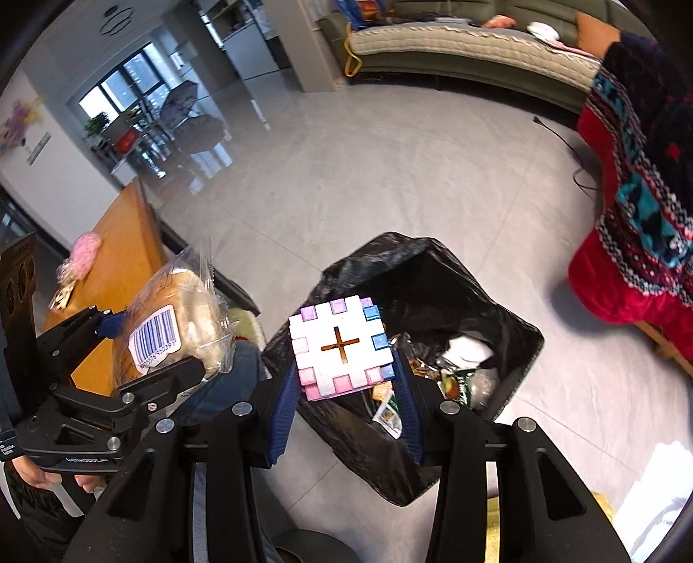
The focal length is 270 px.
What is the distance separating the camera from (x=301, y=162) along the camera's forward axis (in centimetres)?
106.0

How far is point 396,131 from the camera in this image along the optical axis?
0.99 meters

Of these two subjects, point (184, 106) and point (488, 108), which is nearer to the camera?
point (488, 108)

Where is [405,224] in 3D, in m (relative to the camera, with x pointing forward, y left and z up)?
(0.731, -0.167, 0.193)

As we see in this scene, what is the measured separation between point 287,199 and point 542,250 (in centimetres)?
87.1

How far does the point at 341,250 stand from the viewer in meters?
0.75

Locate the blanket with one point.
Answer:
[640, 208]

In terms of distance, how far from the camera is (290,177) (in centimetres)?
101.9

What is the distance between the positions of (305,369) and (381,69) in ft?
5.71

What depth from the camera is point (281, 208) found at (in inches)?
36.73

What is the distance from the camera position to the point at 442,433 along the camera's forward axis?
0.220 ft

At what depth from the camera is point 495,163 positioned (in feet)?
2.47

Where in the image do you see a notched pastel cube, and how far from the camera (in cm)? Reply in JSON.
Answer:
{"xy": [340, 346], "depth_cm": 10.5}

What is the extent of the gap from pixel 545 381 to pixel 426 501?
35.6cm

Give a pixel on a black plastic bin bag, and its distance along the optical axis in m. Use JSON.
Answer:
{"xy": [433, 277], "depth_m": 0.421}

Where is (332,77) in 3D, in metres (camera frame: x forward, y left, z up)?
(1.361, 0.098, 1.441)

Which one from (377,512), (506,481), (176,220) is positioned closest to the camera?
(506,481)

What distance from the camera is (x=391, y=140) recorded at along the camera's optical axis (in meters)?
0.96

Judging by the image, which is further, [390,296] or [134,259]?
[390,296]

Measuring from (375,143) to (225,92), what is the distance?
4.00 meters
